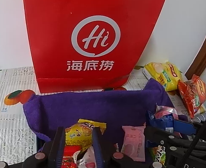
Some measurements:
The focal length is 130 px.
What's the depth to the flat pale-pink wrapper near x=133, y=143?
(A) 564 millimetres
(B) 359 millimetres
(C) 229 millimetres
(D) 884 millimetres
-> C
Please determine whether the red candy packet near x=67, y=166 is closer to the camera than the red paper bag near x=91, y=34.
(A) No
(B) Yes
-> B
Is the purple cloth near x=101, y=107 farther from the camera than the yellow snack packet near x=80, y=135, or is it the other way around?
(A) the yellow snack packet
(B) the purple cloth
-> B
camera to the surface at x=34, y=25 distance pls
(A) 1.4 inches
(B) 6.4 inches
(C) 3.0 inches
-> B
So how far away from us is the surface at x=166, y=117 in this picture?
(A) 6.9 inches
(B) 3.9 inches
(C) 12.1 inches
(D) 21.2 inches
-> A
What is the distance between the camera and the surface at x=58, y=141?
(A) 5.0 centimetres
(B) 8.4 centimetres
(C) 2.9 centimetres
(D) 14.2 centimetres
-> B
